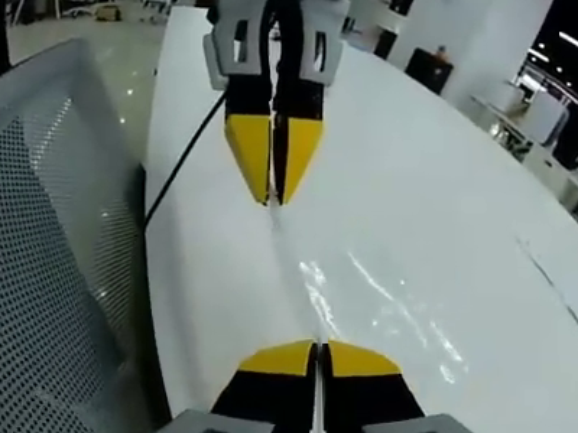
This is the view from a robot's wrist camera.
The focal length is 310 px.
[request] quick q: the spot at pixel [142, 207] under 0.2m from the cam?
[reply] no
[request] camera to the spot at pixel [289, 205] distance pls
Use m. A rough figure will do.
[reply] 0.34m
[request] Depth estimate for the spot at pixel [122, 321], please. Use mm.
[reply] 199mm
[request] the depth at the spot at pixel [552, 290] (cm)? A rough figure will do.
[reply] 37cm
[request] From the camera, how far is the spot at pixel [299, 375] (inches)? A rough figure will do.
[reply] 3in
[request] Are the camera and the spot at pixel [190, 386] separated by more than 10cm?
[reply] yes
